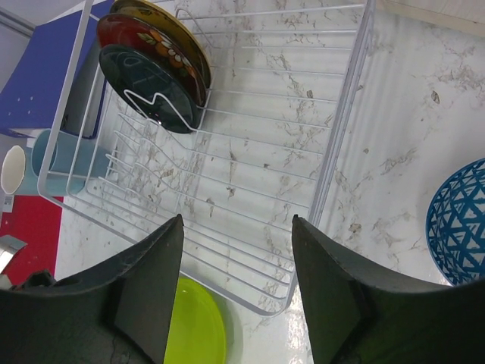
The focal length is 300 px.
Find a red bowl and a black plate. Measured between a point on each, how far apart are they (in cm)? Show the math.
Red bowl: at (122, 29), depth: about 33.2 cm
Black plate: at (129, 70), depth: about 36.2 cm
Offset across the image: about 3.5 cm
Depth offset = 36.2 - 33.2 = 3.0 cm
Distance = sqrt(offset across the image^2 + depth offset^2) = sqrt(3.5^2 + 3.0^2) = 4.6 cm
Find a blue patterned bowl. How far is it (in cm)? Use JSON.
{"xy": [455, 220], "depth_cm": 25.4}
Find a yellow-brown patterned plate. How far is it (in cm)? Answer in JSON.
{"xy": [164, 26], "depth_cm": 32.6}
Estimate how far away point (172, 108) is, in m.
0.384
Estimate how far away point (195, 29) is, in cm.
46.7
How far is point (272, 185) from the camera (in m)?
0.366
